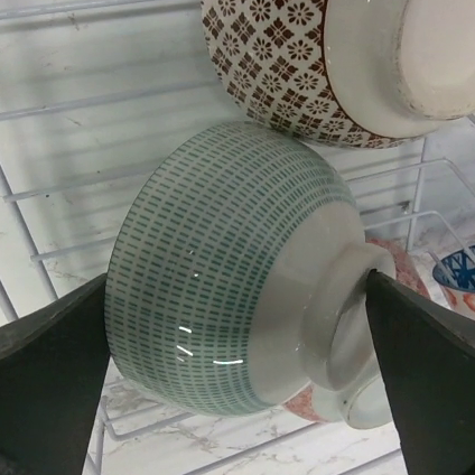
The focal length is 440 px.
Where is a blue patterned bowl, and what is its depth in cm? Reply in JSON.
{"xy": [242, 257], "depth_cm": 12.1}
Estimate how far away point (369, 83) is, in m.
0.12
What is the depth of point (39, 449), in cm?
9.3
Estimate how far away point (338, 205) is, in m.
0.14
